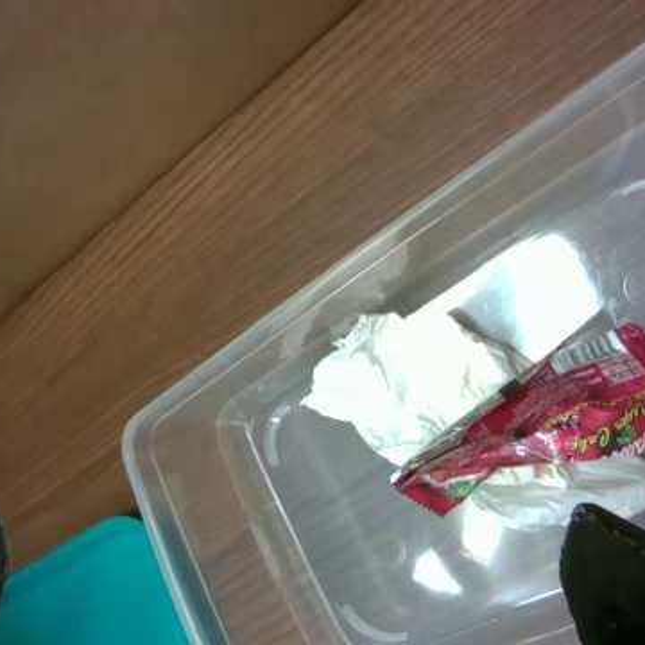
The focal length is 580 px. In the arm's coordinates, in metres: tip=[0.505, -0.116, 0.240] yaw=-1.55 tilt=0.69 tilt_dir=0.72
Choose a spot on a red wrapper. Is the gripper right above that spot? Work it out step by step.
Red wrapper: at (602, 404)
Where the gripper would land: (480, 426)
Gap right in the picture ≈ 0.049 m
Gap up in the picture ≈ 0.011 m
Picture right, in the arm's axes = (cos(yaw), sin(yaw)) = (cos(-1.55), sin(-1.55)) = (0.021, -1.000)
Picture up, in the arm's axes = (-sin(yaw), cos(yaw)) = (1.000, 0.021)
Move = gap right × picture right + gap up × picture up = 0.049 × (0.021, -1.000) + 0.011 × (1.000, 0.021) = (0.012, -0.049) m
New position = tip + move = (0.505, -0.116) + (0.012, -0.049) = (0.517, -0.165) m
Distance to move = √(0.012² + (-0.049)²) = 0.050 m
Lined up (within 0.02 m)? 0.050 ≥ 0.02, so no
